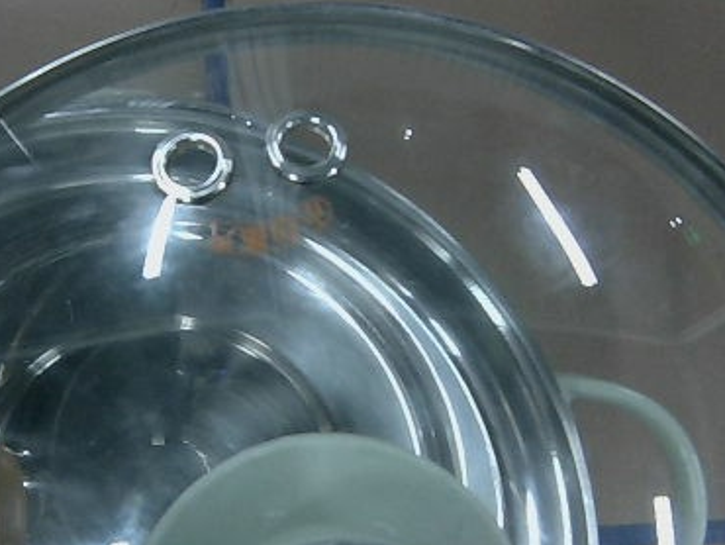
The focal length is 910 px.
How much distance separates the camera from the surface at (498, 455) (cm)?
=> About 26.6 cm
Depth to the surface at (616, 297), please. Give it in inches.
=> About 13.9 in
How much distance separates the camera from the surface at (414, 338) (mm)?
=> About 274 mm
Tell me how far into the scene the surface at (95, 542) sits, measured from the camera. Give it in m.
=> About 0.267 m
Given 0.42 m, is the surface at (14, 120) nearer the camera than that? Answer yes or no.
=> Yes
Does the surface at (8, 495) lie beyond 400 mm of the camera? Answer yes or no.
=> No
